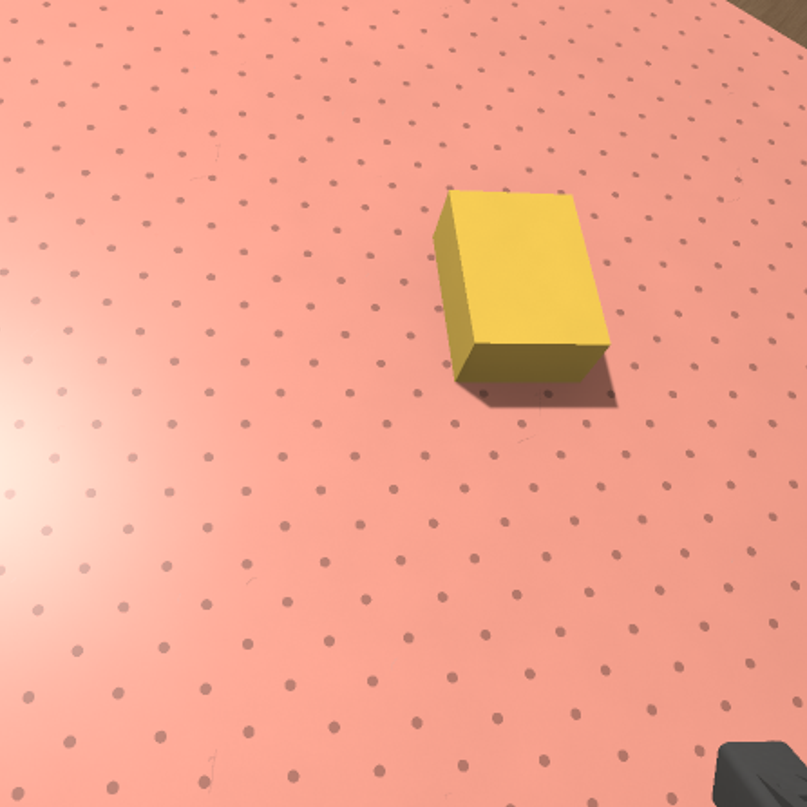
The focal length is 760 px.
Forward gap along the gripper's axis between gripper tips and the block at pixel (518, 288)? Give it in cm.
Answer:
17.7 centimeters.
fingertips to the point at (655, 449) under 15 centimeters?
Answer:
No.
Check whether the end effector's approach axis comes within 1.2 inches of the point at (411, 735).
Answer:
No.
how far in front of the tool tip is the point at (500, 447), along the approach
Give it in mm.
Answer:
164 millimeters.
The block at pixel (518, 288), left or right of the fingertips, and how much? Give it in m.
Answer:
0.061 meters right.
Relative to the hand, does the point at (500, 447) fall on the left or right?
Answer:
Right.
